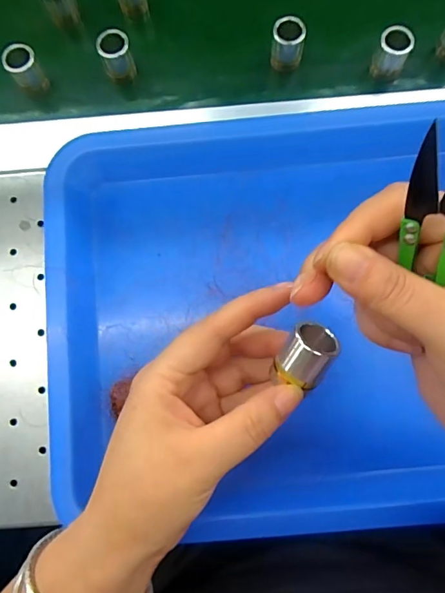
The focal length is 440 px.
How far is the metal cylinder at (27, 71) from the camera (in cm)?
32.7
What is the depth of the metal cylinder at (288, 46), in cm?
32.5
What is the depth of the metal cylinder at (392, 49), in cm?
32.2
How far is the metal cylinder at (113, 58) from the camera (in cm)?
32.7
